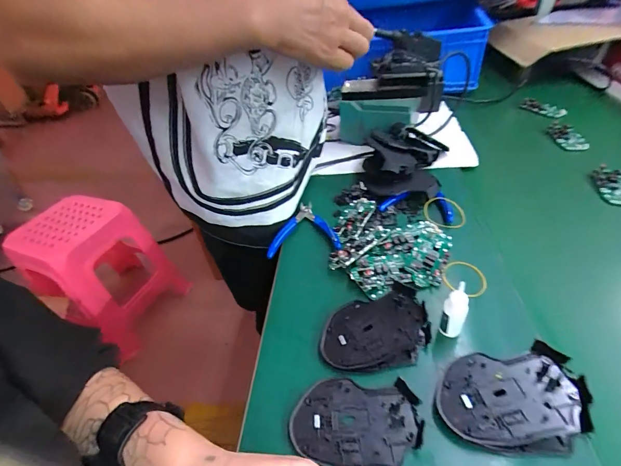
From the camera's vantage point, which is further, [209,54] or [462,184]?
[462,184]

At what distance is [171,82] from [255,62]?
0.10 m

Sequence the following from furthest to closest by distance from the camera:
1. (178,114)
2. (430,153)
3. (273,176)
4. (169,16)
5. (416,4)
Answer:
(416,4), (430,153), (273,176), (178,114), (169,16)

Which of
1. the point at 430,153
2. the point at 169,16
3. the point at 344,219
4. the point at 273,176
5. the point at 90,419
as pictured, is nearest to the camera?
the point at 90,419

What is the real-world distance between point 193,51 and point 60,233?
1.01 m

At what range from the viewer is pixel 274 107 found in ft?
1.34

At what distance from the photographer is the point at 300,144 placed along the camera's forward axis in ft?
1.57

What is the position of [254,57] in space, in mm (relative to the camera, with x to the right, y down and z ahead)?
(-63, -200, 367)

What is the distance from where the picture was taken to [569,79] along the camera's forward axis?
79.2cm

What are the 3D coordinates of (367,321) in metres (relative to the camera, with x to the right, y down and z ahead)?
(0.062, 0.096, 0.350)

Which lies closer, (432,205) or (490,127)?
(432,205)

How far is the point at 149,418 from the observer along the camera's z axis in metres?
0.26

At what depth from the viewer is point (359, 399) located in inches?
12.11

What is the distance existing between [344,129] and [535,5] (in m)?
0.90

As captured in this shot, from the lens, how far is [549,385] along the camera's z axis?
0.917ft

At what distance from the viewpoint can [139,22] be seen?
333 millimetres

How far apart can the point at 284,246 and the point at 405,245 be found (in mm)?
184

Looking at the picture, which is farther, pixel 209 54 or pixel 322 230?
pixel 322 230

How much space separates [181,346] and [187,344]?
0.97 inches

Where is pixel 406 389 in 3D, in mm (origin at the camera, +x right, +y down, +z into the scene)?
(90, 146, 301)

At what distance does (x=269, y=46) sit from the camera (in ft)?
1.14

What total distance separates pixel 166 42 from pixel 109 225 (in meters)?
0.95

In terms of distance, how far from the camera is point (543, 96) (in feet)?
2.46
